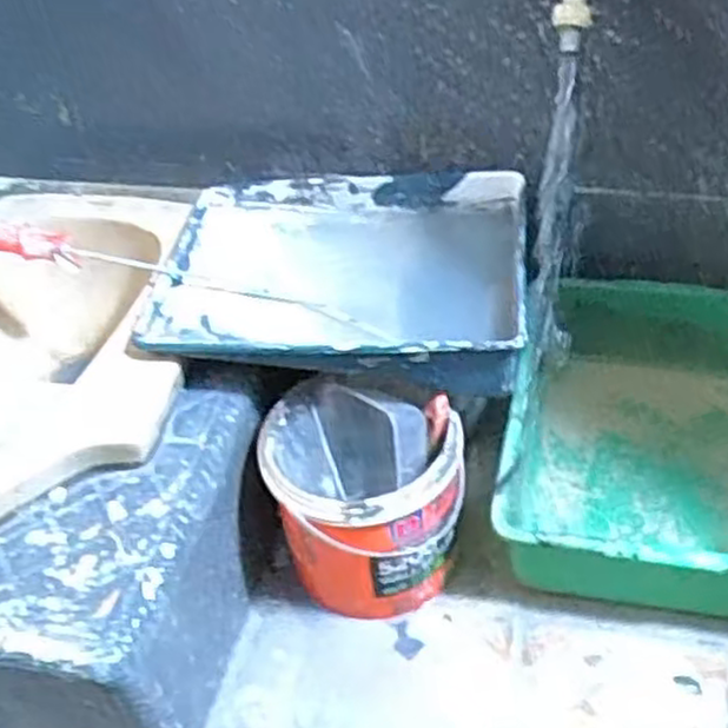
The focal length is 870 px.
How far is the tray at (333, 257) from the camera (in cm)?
88.7
